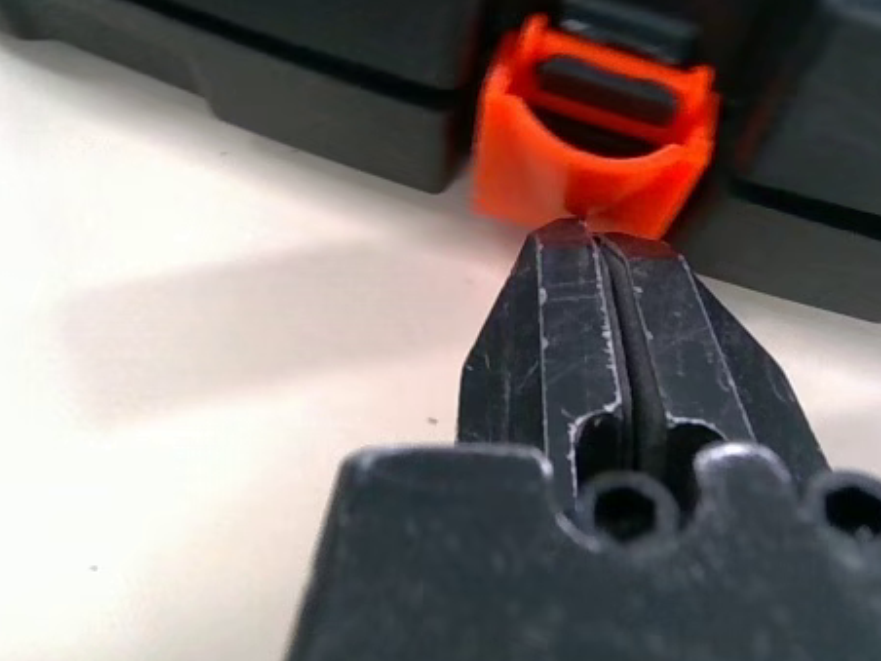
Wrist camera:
Query: Not the length, the width: how wide is the small orange latch seen at (597, 133), in millimetres? Tell me briefly.
Result: About 27 millimetres.
Query: At what distance from the camera does the small orange latch seen at (597, 133) appear, in millimetres? Answer in a sentence.
Result: Its depth is about 93 millimetres.
